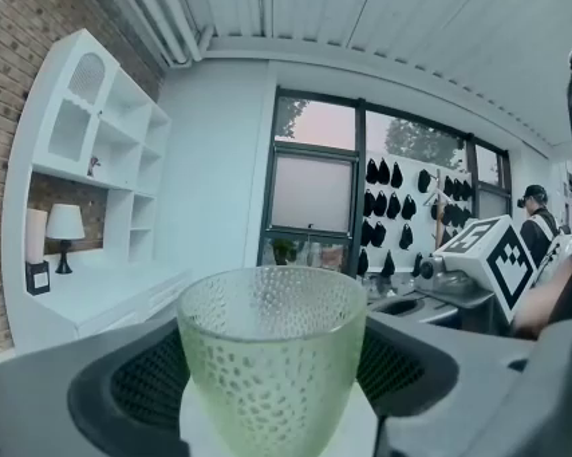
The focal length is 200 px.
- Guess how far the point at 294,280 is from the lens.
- Roughly 101 millimetres.
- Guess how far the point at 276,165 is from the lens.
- Roughly 1904 millimetres.
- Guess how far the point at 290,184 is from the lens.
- Roughly 1924 millimetres.
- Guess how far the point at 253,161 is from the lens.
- Roughly 1601 millimetres.
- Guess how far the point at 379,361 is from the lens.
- Roughly 68 millimetres.
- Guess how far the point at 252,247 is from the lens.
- Roughly 1597 millimetres.
